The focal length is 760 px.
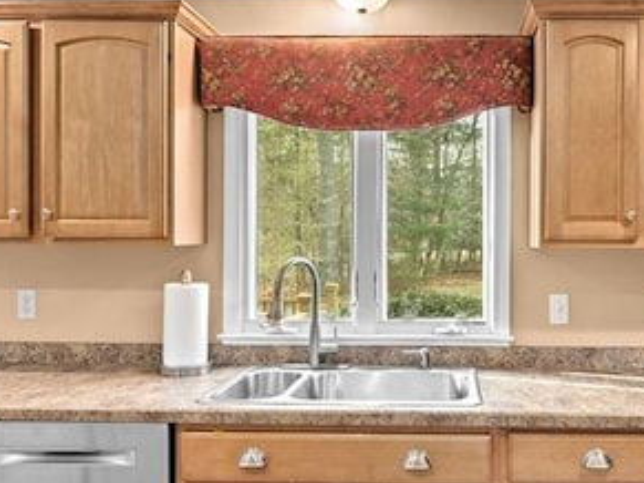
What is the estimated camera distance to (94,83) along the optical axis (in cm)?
259

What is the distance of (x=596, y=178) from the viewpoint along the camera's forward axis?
2.35m

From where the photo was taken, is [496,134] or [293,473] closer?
[293,473]

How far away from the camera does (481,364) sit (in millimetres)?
2697

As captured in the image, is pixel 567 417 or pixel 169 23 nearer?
pixel 567 417

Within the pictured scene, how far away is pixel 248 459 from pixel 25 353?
1.22 metres

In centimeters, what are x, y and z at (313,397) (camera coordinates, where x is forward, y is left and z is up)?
(270, 2, -55)

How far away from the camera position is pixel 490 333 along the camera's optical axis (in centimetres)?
273

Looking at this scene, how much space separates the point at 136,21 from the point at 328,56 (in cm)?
65

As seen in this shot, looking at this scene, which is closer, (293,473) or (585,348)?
(293,473)

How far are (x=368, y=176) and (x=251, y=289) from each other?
0.61 metres

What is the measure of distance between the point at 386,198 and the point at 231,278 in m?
0.65

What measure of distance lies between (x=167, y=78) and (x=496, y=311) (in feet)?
4.57

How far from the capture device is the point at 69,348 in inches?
117

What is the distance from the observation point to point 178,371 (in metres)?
2.69

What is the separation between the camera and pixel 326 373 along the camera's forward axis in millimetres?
2700

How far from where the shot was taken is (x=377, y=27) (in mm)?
2794

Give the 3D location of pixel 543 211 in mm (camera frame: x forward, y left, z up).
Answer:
(2388, -718, 97)

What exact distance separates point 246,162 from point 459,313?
0.98 m

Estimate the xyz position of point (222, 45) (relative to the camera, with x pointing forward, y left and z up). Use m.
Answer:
(2.79, 0.34, 0.70)

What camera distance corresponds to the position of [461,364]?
2.71m
